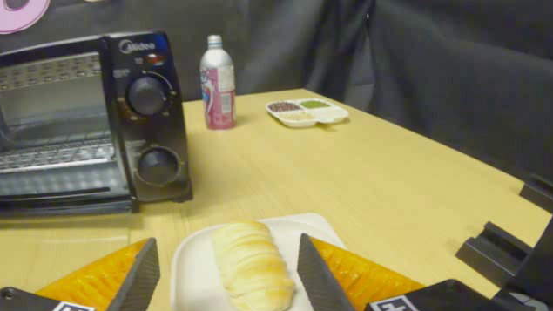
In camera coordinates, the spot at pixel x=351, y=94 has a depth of 98.3 cm.
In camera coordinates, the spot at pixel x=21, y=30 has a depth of 45.9 cm.
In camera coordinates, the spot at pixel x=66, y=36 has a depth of 52.7 cm.
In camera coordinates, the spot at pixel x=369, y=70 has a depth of 94.3 cm.
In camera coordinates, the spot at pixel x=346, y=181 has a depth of 37.4 cm.
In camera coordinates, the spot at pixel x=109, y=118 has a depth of 22.3 cm.
